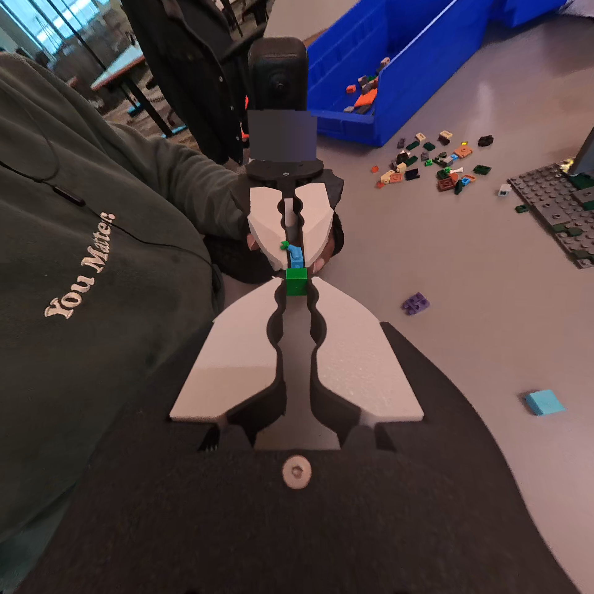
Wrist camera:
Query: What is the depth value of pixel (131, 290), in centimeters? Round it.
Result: 26cm
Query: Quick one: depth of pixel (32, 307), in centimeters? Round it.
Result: 20cm
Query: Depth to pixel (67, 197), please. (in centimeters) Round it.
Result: 25cm
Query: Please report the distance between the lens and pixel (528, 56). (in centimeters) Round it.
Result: 37cm
